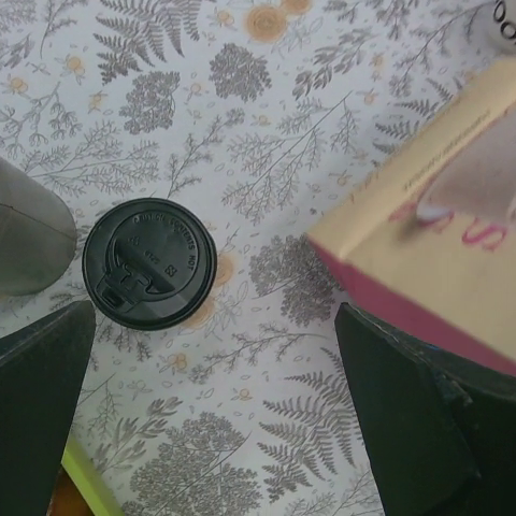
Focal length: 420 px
[request] If this picture were projected onto a screen, which side would the lid be on for the audience in front: left or right?
[reply] left
[request] The lid would end up on which side, left or right, if the picture were turned through 180°?
[reply] right
